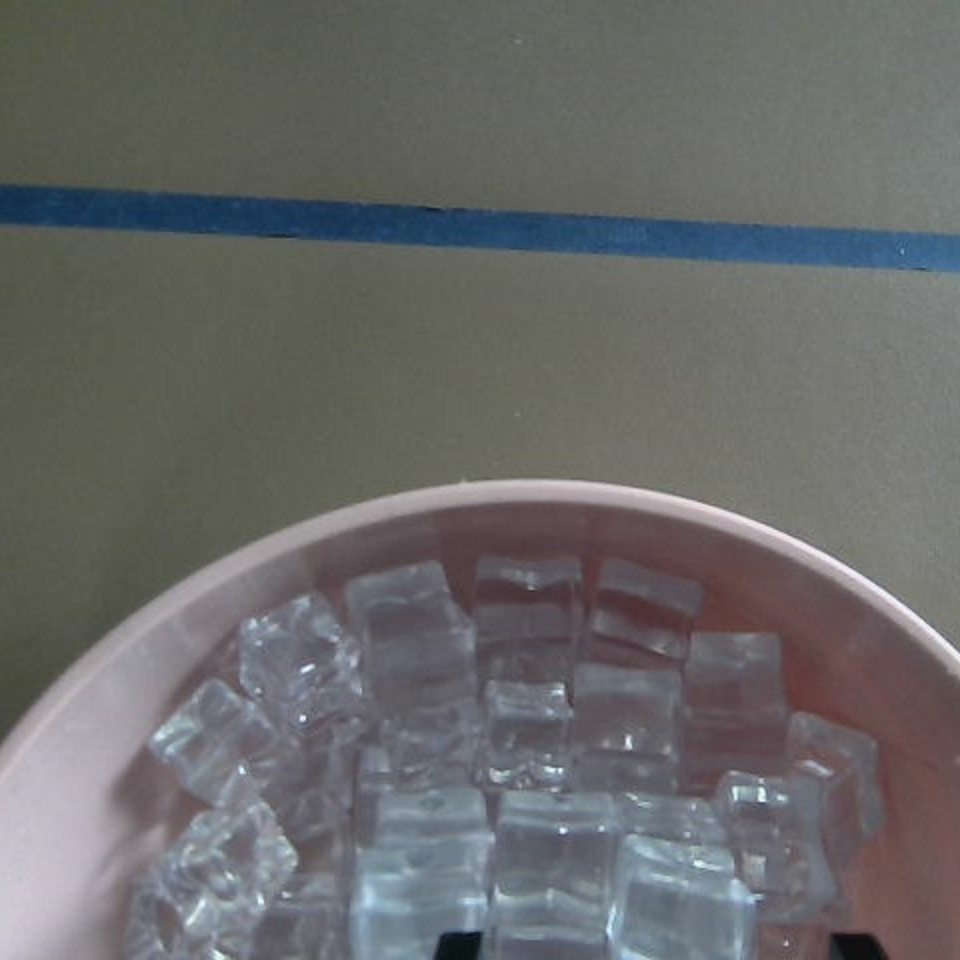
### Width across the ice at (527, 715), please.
1.8 centimeters

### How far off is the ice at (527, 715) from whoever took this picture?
19.5 centimeters

